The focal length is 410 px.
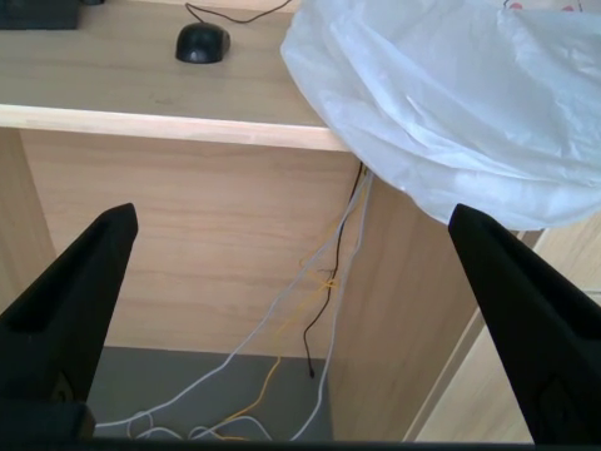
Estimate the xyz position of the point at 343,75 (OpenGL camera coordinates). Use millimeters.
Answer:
(31, 112, -314)

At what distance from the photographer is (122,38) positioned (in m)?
0.45

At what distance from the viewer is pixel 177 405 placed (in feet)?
3.37

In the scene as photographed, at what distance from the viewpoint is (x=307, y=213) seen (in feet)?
2.92

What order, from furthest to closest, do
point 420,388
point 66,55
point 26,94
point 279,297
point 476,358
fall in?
1. point 279,297
2. point 420,388
3. point 476,358
4. point 66,55
5. point 26,94

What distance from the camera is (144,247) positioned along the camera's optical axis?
3.062 ft

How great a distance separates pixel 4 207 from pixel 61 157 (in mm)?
142

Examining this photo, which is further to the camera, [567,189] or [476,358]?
[476,358]

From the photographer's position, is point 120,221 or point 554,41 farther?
point 554,41

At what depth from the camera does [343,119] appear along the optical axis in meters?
0.30

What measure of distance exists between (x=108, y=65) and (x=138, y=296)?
2.520ft

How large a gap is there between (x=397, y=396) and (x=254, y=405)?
20.45 inches

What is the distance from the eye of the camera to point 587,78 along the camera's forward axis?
23.6 cm

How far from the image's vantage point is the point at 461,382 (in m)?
0.50

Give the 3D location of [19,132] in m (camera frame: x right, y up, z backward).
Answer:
(-0.540, 0.179, -0.742)

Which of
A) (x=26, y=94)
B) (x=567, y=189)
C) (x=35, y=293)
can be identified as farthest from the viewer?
(x=26, y=94)

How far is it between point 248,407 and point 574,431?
1073 mm

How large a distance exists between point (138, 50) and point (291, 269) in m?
0.65

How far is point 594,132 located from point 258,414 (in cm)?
99.5

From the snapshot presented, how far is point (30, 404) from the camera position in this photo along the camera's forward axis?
0.201ft

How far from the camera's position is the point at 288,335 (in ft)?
3.59

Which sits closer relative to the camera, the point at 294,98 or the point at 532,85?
the point at 532,85

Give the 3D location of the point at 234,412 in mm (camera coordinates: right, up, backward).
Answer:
(-172, -482, -1033)
